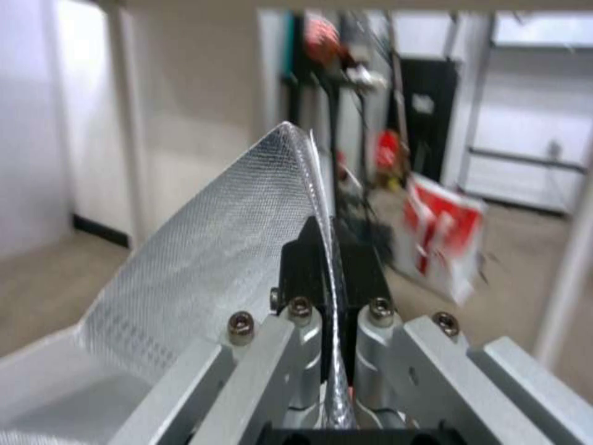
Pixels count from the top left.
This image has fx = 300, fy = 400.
The spot at pixel (105, 273) is at a depth of 109 cm.
The z-distance from the camera to the spot at pixel (398, 75) is 253 cm.
By my estimate, the spot at pixel (60, 64) is 118 cm from the camera.
The spot at pixel (454, 288) is at a depth of 116 cm.
From where the picture was taken, the spot at pixel (158, 203) is about 115 cm away.
Looking through the camera, the spot at pixel (317, 95) is about 123 cm away.
